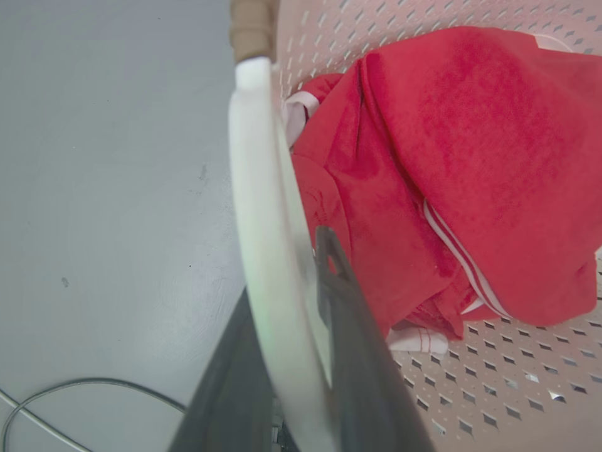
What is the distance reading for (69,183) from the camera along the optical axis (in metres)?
0.401

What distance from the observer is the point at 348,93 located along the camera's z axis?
0.671 feet

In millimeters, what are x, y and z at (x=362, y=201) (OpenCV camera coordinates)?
(41, -16, 207)

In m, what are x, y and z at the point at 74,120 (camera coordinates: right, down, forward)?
(-0.302, -0.141, 0.405)

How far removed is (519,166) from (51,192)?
51.2cm

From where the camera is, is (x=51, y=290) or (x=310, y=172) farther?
(x=51, y=290)

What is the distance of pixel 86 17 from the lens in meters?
0.393

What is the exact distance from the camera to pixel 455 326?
223 mm

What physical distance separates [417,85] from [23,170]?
495 mm

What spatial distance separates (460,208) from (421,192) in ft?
0.089

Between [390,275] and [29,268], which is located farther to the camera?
[29,268]

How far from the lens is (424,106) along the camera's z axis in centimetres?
19.1

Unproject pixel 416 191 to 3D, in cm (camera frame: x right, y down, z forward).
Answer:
(7.9, -2.4, 20.7)

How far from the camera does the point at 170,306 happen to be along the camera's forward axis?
337mm

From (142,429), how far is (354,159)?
0.356 m

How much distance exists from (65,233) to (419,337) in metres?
0.418

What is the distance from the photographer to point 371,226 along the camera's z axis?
0.681 feet

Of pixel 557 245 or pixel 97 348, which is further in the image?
pixel 97 348

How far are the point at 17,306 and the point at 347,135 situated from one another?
425mm

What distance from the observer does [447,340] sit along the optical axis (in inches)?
9.07

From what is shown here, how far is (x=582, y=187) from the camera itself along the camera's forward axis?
179mm
